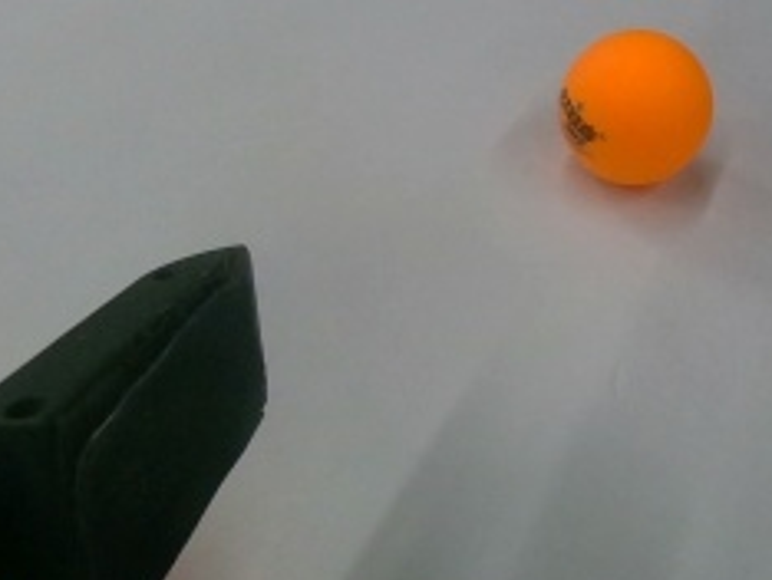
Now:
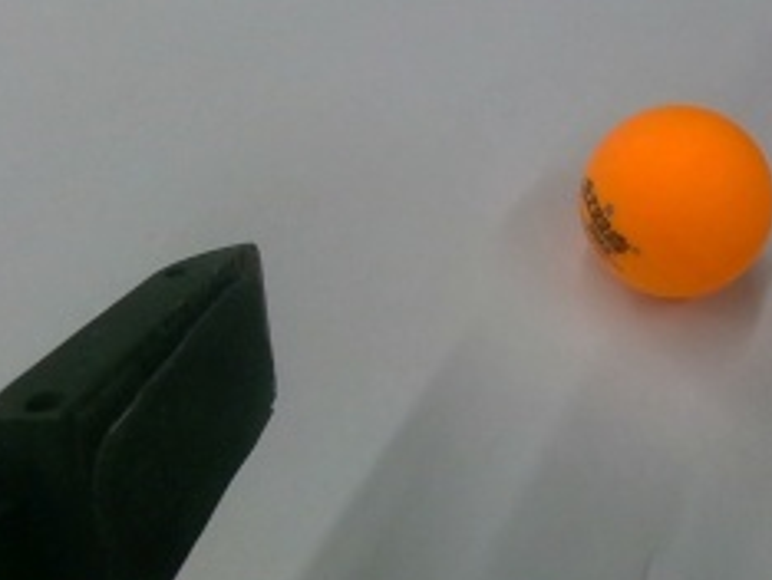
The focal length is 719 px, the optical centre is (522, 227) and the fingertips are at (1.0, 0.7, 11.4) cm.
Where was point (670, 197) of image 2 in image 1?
[627, 92]
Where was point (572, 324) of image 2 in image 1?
[556, 211]
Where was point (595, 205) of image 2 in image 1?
[569, 106]
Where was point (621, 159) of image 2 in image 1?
[589, 69]
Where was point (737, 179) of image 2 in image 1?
[683, 80]
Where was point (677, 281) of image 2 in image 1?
[638, 166]
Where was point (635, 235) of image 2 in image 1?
[601, 124]
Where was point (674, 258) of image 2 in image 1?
[633, 141]
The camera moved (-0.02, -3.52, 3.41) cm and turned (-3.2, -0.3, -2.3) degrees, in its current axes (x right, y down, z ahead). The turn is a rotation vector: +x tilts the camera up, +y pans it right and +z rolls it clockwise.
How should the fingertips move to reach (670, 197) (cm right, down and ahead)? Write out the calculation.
Match in image 1: (627, 92)
Lens distortion: small
Without the rotation = (627, 92) rotated by (3.2, 0.3, 2.3) degrees = (638, 54)
Parallax in y = 54 - 197 = -143 px
Pixels from centre = 54 - 227 = -173 px
Depth = (focal length * move down - pixels from centre * move ahead) / parallax = (719 * (-3.52) - (-173) * 3.41) / (-143) = (-2530.88 - (-589.93)) / (-143) = -1940.95 / (-143) = 13.6 cm
Right of the camera = (x - centre x) * depth / focal length = (670 - 522) * 13.6 / 719 = 2.8 cm
Down from the camera = (y - centre y) * depth / focal length = (197 - 227) * 13.6 / 719 = -0.6 cm
From the fingertips = (right, down, depth) - fingertips = (2.8, -0.6, 13.6) - (1.0, 0.7, 11.4) = (1.8, -1.3, 2.2) cm
Between the fingers? no
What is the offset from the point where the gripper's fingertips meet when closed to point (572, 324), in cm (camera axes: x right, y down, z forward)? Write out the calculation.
Match in image 1: (556, 211)
Lens distortion: small
Without the rotation = (556, 211) rotated by (3.2, 0.3, 2.3) degrees = (561, 172)
Parallax in y = 172 - 324 = -152 px
Pixels from centre = 172 - 227 = -55 px
Depth = (focal length * move down - pixels from centre * move ahead) / parallax = (719 * (-3.52) - (-55) * 3.41) / (-152) = (-2530.88 - (-187.55)) / (-152) = -2343.33 / (-152) = 15.4 cm
Right of the camera = (x - centre x) * depth / focal length = (572 - 522) * 15.4 / 719 = 1.1 cm
Down from the camera = (y - centre y) * depth / focal length = (324 - 227) * 15.4 / 719 = 2.1 cm
From the fingertips = (right, down, depth) - fingertips = (1.1, 2.1, 15.4) - (1.0, 0.7, 11.4) = (0.1, 1.4, 4.0) cm
Between the fingers? no
